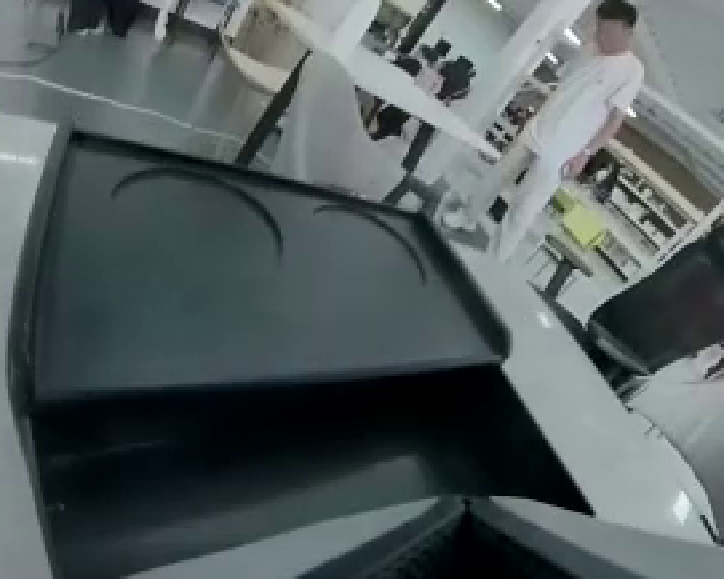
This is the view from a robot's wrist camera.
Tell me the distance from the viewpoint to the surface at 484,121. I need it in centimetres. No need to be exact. Approximately 308 centimetres
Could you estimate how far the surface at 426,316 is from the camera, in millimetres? Approximately 238 millimetres
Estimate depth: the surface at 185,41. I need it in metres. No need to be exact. Approximately 2.70 metres
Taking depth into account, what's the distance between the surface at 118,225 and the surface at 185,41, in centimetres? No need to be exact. Approximately 332 centimetres
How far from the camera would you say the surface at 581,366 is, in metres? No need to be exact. Approximately 0.46 metres
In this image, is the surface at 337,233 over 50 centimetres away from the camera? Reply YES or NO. NO
